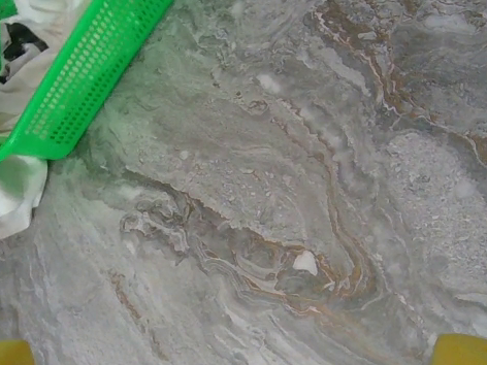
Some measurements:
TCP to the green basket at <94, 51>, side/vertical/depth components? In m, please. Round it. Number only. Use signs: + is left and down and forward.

0.15, -0.04, 0.41

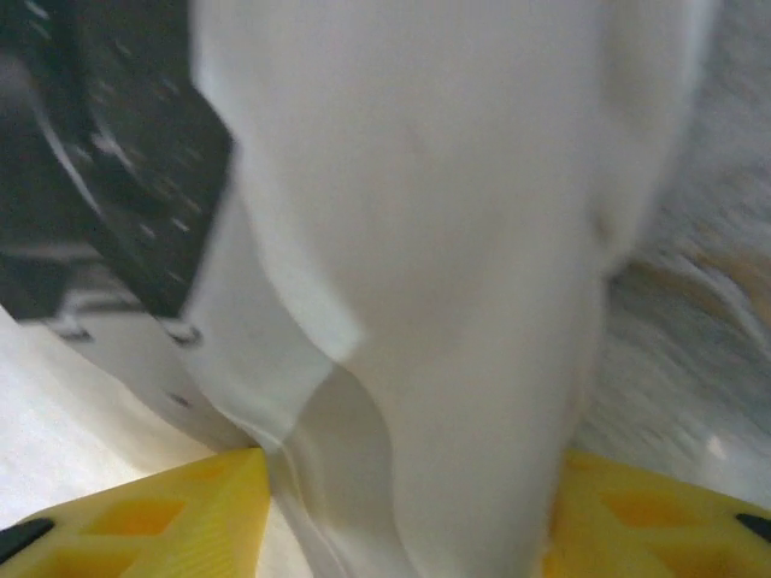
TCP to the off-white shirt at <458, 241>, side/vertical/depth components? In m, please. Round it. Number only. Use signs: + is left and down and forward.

-0.01, -0.05, 0.00

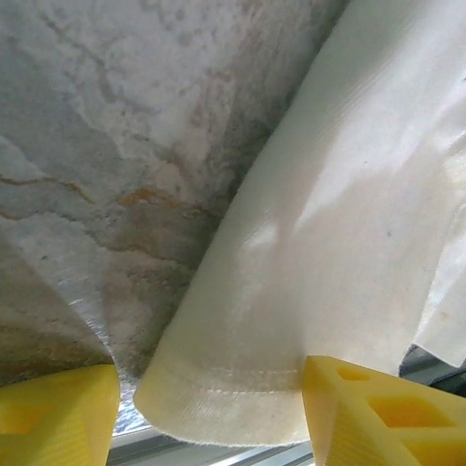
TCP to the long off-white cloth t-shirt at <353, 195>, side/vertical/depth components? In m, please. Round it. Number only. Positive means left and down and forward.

-0.03, -0.04, 0.01

